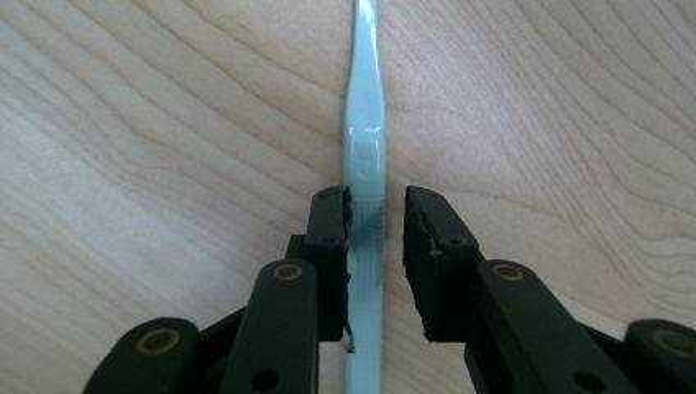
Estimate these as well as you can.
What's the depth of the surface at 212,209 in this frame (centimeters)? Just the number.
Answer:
11.2
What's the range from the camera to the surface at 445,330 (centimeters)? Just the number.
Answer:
7.6
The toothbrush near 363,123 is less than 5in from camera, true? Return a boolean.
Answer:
True
